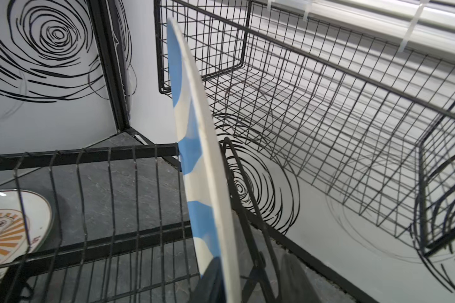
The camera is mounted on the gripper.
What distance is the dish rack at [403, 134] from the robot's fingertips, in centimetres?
27.2 centimetres

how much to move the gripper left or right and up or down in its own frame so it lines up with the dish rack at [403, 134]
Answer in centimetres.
right: 19.6 centimetres, down: 2.6 centimetres

